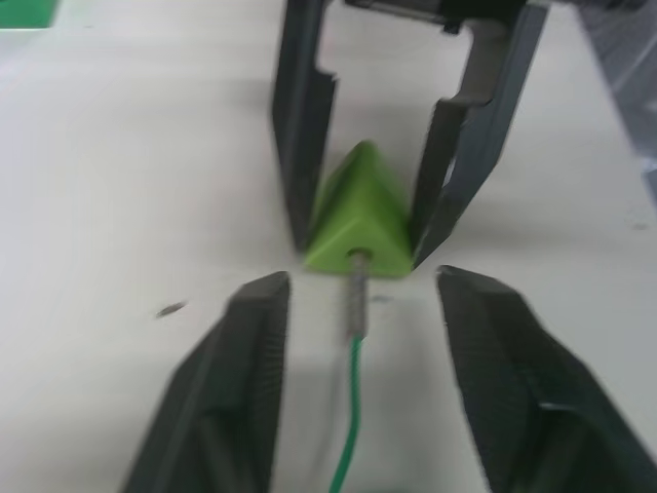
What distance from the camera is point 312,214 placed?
0.11 m

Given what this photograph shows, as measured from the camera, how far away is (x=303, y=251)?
0.374 ft

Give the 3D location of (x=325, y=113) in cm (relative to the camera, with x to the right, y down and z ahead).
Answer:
(-0.1, -3.3, 10.0)

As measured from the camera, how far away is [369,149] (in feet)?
0.41

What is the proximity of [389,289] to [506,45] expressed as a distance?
67mm

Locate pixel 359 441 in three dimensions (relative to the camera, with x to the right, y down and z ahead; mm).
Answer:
(7, 43, 88)

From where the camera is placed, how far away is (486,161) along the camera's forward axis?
9.8 centimetres

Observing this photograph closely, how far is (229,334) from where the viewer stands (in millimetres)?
67

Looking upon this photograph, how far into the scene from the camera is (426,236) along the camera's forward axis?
104 mm

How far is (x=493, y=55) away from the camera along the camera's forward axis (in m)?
0.09

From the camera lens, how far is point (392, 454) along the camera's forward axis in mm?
86

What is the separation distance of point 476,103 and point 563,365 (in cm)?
6.0
